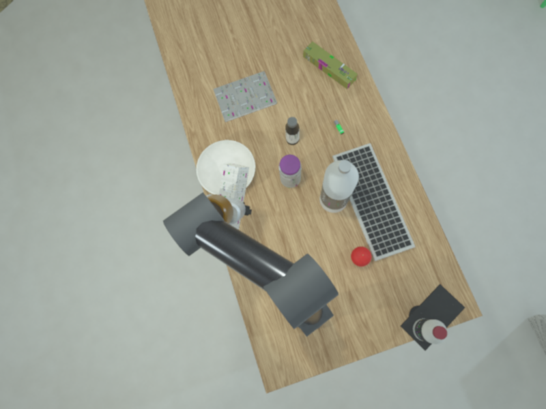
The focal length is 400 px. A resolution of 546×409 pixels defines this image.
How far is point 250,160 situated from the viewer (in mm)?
1297

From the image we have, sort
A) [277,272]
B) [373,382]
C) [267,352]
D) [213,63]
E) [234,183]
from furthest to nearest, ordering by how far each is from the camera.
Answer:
1. [373,382]
2. [213,63]
3. [267,352]
4. [234,183]
5. [277,272]

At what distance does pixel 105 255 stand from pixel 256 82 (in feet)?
4.61

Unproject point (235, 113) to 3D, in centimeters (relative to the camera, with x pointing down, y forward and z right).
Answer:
(-30.7, 136.1, -12.5)

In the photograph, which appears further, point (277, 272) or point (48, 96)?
point (48, 96)

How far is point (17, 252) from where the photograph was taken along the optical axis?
2267 mm

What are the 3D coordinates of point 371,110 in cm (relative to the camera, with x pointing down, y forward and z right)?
(-31.5, 134.9, 32.9)

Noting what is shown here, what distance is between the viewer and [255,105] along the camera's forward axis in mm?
1364

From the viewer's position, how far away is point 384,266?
1.22 meters

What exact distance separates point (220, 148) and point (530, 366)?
1.86 metres

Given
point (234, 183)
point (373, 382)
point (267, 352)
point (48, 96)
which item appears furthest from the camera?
point (48, 96)

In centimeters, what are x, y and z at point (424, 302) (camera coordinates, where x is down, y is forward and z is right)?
(25.9, 106.8, 40.0)

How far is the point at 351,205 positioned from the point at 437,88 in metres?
1.48

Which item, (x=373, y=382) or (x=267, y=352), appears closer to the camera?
(x=267, y=352)

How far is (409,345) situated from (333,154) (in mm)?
1231

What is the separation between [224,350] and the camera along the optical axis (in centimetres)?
207.7

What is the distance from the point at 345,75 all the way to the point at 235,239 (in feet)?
2.95

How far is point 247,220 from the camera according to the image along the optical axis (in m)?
1.28

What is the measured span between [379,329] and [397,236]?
28.1 cm

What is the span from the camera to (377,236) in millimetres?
1229

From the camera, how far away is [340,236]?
4.100 ft

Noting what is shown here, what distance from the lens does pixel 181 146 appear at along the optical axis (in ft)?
7.78
